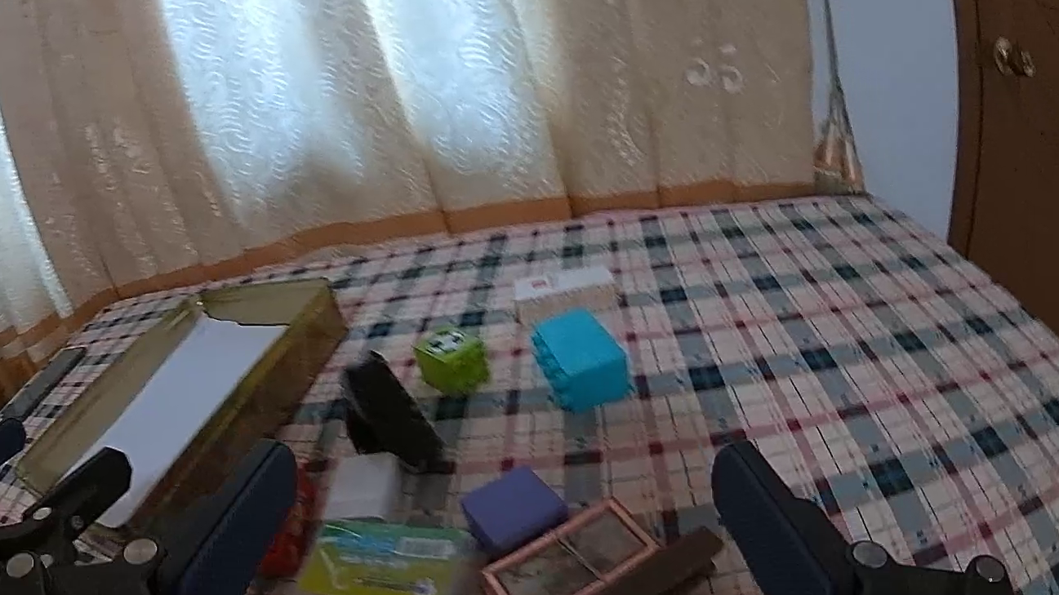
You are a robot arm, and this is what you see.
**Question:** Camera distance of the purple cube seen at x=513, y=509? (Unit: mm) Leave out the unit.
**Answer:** 221

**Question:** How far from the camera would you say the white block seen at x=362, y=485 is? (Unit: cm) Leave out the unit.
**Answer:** 24.7

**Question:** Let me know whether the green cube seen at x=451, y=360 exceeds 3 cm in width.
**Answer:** yes

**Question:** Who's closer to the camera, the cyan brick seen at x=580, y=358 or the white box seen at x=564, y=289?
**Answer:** cyan brick

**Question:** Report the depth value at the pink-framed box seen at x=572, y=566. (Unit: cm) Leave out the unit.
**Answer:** 19.0

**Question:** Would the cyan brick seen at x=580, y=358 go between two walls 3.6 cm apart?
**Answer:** no

